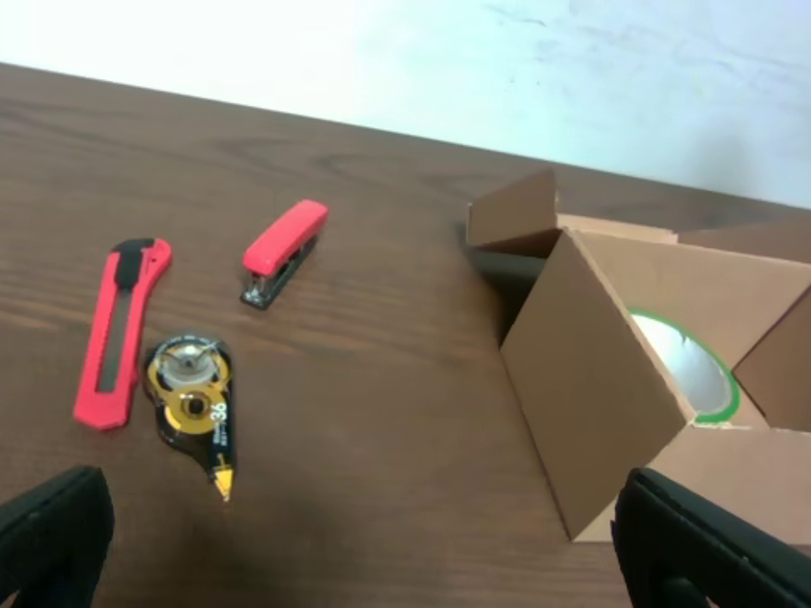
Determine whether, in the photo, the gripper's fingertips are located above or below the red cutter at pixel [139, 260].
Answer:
below
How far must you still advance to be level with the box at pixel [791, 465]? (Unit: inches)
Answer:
approx. 4.5 inches
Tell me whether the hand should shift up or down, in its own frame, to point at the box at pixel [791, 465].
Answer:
down
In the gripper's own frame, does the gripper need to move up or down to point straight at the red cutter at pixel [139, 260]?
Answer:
down
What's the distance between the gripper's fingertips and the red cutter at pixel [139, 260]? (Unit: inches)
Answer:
approx. 11.4 inches
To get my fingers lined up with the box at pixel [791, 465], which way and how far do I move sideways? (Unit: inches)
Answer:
7.5 inches to the right
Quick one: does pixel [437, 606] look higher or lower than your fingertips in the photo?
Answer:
lower
